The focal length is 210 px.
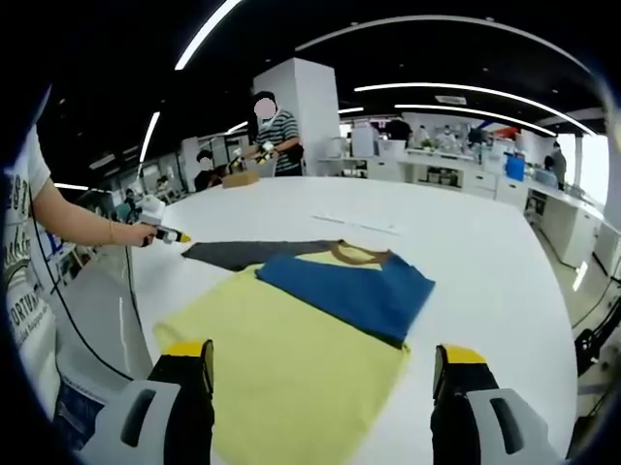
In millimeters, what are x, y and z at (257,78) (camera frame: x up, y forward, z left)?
(3065, 2613, 1139)

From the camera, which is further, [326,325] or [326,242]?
[326,242]

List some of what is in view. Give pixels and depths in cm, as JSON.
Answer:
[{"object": "tan collar", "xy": [354, 256], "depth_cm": 41.3}, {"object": "blue panel", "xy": [354, 291], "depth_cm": 32.1}]

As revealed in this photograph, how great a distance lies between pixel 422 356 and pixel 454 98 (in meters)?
6.150

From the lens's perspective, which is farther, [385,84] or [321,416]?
[385,84]

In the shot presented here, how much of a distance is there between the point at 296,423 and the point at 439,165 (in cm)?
247.0

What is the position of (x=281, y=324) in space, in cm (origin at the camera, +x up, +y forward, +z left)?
(-10.8, 27.9, 5.6)

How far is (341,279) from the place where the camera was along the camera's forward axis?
34.9 centimetres

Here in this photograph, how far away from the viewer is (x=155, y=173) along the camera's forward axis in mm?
3627

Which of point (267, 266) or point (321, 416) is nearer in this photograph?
point (321, 416)

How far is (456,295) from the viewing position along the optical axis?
27.3cm

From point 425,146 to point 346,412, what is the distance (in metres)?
5.494

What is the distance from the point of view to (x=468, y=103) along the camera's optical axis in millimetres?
3208

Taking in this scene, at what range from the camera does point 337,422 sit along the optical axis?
152 millimetres

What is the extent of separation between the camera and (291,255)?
0.446 metres

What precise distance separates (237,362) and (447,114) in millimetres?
6185

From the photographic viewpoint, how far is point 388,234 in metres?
0.494

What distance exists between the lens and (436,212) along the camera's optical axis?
591 mm
